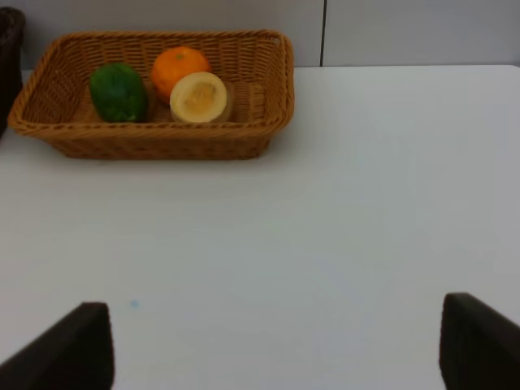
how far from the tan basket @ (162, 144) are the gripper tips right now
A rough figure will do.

40 centimeters.

